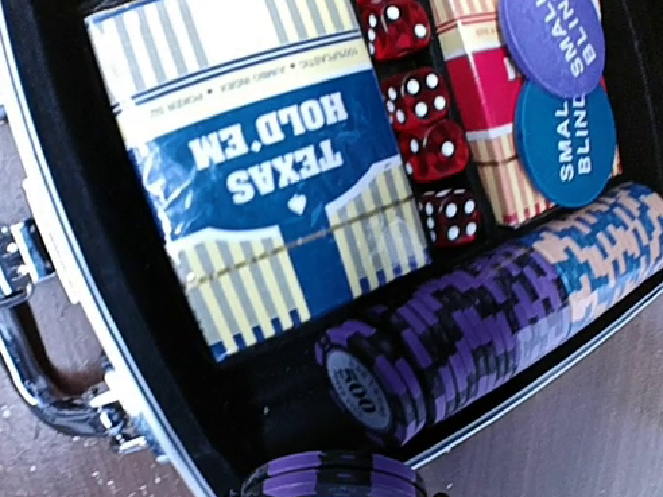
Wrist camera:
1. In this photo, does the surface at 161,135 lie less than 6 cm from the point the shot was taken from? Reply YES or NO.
NO
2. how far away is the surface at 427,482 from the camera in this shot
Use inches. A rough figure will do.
Its depth is about 7 in.
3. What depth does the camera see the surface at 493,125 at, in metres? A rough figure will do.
0.13 m from the camera.
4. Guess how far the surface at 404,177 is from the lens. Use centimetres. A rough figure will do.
The surface at 404,177 sits about 12 cm away.
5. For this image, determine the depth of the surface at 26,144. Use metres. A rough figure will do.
The surface at 26,144 sits about 0.08 m away.
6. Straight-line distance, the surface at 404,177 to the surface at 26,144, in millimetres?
Looks like 93 mm.
